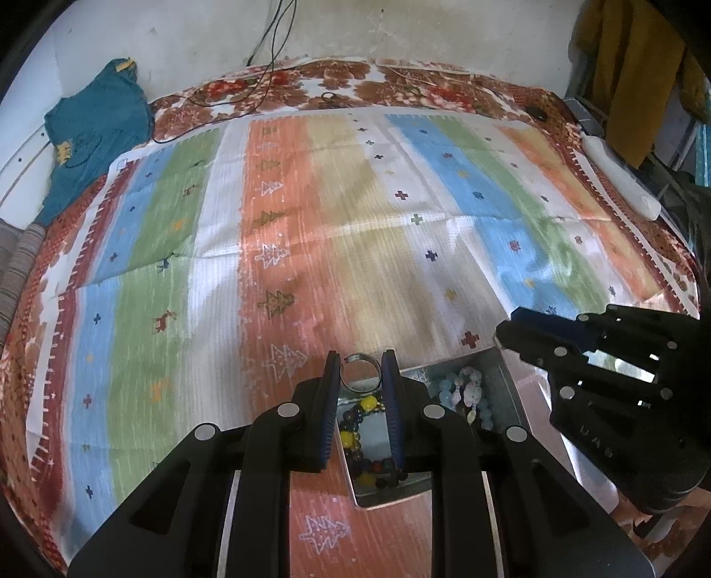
the spot at pixel 314,359 z distance from camera (millimeters): 251
dist the spot at pixel 314,359 to the shiny metal tray at 502,369 (millimeters): 168
depth difference (the spot at pixel 552,209 farther than the shiny metal tray at 502,369) (millimeters): 231
